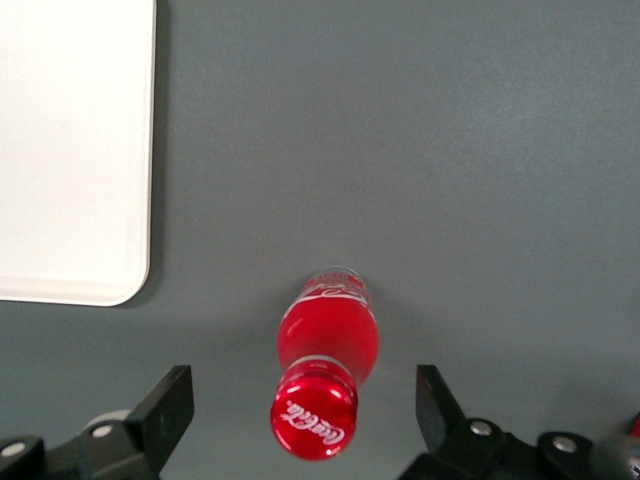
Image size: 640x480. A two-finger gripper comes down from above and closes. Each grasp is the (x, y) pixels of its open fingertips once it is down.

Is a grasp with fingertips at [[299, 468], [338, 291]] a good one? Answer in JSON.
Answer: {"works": true}

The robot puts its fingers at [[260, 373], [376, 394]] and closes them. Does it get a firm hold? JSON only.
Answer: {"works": true}

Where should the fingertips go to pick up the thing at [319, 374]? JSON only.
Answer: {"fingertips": [[256, 376], [380, 386]]}

